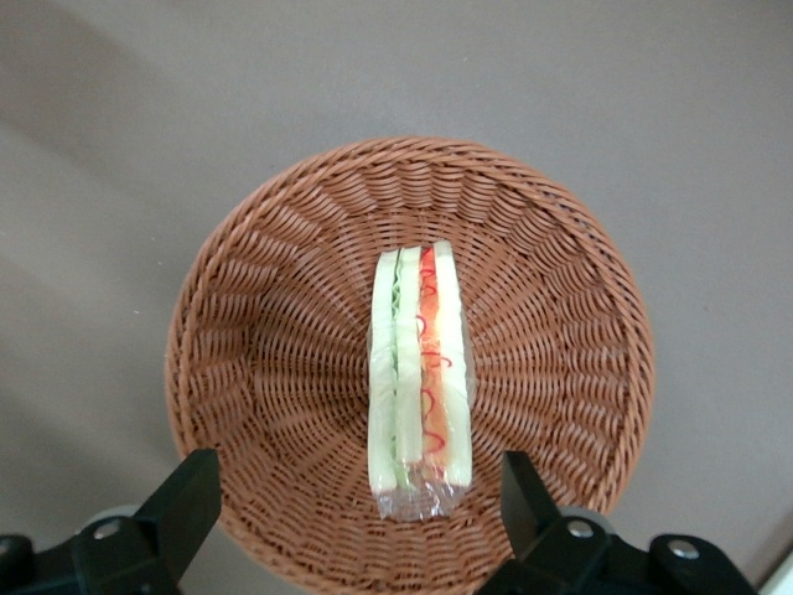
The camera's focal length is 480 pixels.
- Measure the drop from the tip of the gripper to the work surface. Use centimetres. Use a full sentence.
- The tool tip's height over the work surface is 17.9 cm.
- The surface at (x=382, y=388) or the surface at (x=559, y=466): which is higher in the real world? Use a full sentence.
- The one that's higher is the surface at (x=382, y=388).
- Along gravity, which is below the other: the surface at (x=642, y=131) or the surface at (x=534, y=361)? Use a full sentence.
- Of the surface at (x=642, y=131) and the surface at (x=534, y=361), the surface at (x=642, y=131) is lower.
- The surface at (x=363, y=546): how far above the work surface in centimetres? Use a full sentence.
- Relative to the work surface, the height of the surface at (x=363, y=546) is 3.1 cm.
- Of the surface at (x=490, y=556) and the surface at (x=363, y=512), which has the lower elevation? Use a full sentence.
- The one that's lower is the surface at (x=363, y=512).
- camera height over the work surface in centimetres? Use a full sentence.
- The camera is 33.6 cm above the work surface.
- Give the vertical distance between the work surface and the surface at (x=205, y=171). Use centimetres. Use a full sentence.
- The surface at (x=205, y=171) is 0.0 cm above the work surface.
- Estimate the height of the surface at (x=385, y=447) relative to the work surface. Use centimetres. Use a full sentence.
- Relative to the work surface, the height of the surface at (x=385, y=447) is 12.3 cm.
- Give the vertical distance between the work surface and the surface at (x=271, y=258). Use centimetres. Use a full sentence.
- The surface at (x=271, y=258) is 2.3 cm above the work surface.
